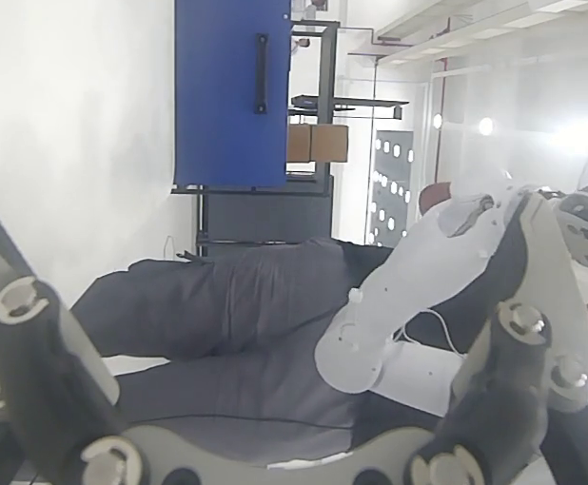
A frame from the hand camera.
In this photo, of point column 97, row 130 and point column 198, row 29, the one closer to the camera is point column 97, row 130.
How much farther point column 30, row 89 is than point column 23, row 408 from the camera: 18.6cm.
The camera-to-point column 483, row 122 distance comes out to 614.7cm.
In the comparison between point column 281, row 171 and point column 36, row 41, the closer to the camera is point column 36, row 41.
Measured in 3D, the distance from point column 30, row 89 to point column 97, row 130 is 11.6cm.
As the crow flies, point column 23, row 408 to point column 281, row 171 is 76.9cm.
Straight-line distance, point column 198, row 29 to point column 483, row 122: 625.3cm.
